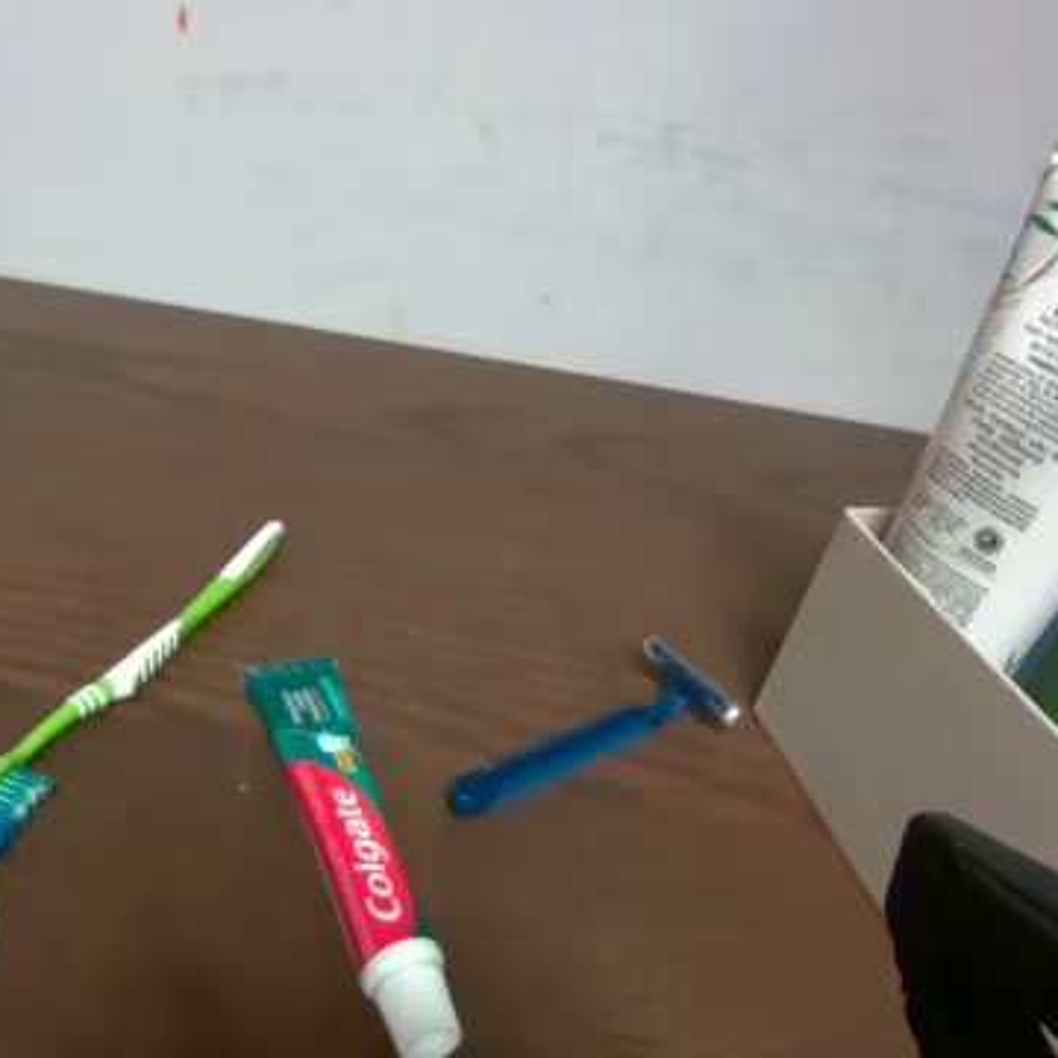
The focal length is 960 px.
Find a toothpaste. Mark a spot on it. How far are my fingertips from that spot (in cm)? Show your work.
Where the fingertips would meet: at (407, 869), depth ≈ 9.5 cm
Toothpaste: at (295, 689), depth ≈ 32.4 cm
Forward = object depth − fingertip depth = 32.4 − 9.5 = 22.9 cm
Right of the fingertips ≈ -4.0 cm
Down from the fingertips ≈ 2.0 cm
Straight-line distance = √(forward² + right² + down²) = √(22.9² + (-4.0)² + 2.0²) = 23.3 cm
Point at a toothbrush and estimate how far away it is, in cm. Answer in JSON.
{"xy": [7, 792], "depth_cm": 27.8}
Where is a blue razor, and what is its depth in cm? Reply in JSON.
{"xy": [568, 750], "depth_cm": 32.6}
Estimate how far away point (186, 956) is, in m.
0.25
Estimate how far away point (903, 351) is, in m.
0.58
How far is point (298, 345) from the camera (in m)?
0.59
